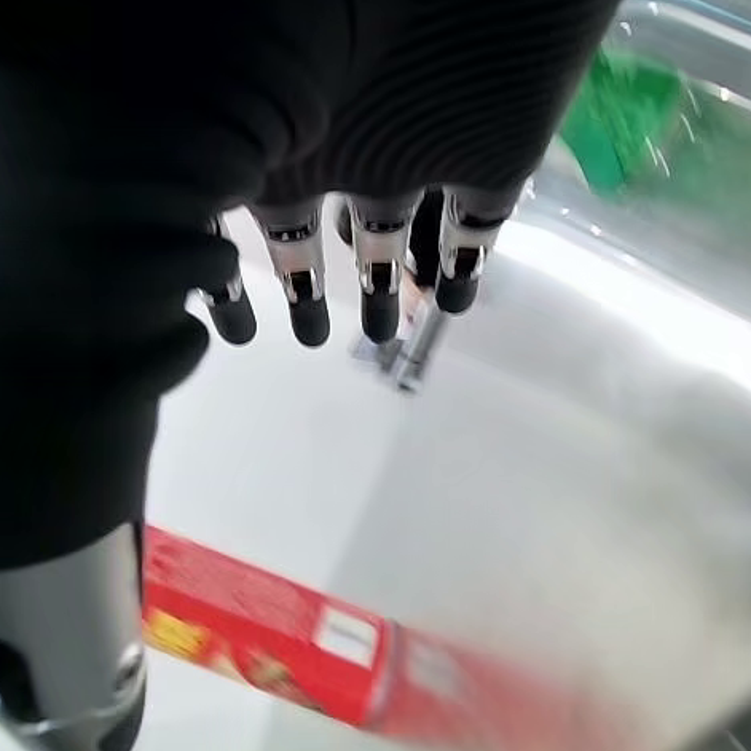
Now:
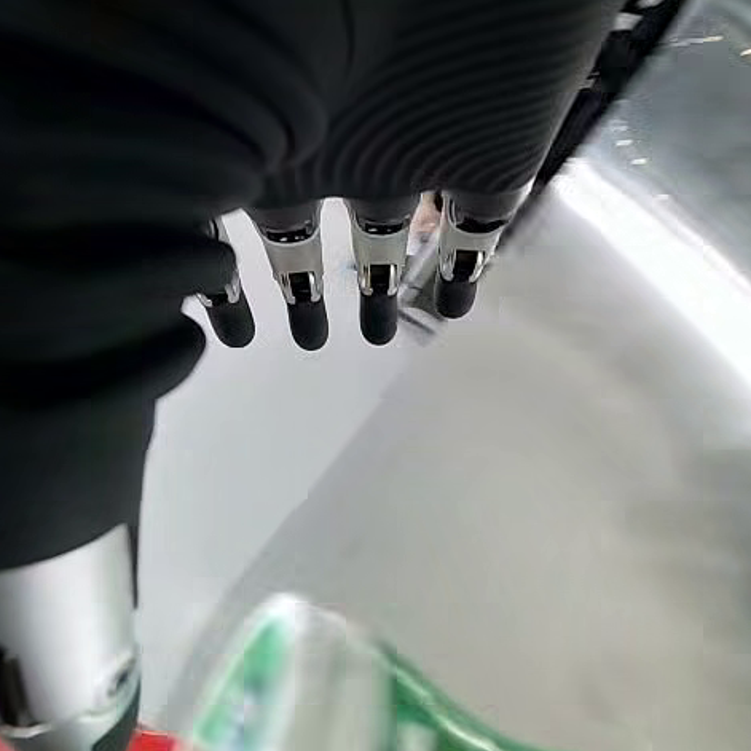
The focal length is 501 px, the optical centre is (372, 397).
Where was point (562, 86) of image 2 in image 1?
on the gripper
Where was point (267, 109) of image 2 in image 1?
on the gripper
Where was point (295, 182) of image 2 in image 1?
on the gripper
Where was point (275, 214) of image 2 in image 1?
on the gripper
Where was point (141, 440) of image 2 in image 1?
on the gripper
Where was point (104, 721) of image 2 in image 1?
on the gripper
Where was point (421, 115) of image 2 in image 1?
on the gripper
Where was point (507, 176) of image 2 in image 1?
on the gripper
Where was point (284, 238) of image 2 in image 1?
on the gripper
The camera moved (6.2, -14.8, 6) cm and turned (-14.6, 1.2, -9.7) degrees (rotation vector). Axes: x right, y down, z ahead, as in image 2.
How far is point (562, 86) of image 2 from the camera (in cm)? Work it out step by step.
In image 1: it moves with the camera, so can't triangulate
Estimated depth: about 6.6 cm
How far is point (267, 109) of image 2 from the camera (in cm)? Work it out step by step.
In image 1: it moves with the camera, so can't triangulate
Estimated depth: about 5.3 cm
